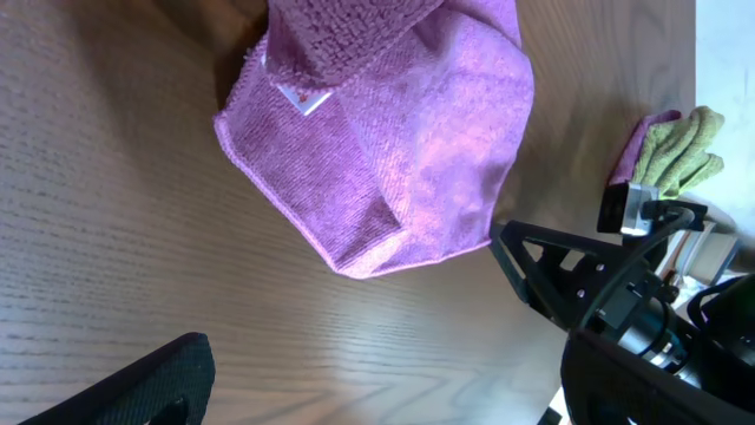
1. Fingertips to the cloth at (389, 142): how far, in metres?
Approx. 0.10 metres.
